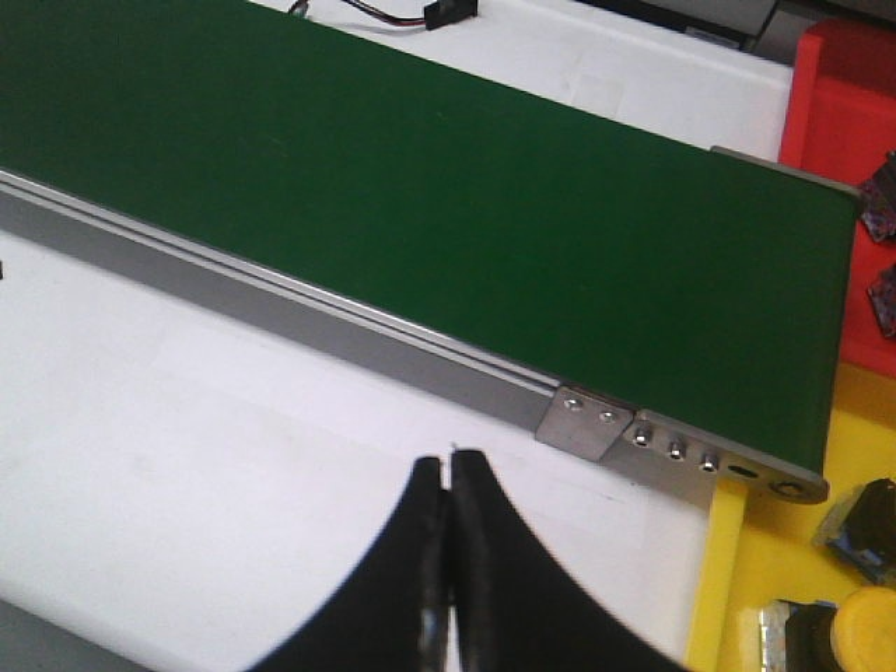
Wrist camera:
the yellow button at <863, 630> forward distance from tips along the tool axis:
9.3 cm
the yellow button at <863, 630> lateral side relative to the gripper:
right
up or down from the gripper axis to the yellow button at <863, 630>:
down
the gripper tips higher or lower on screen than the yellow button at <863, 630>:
higher
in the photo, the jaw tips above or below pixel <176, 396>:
below
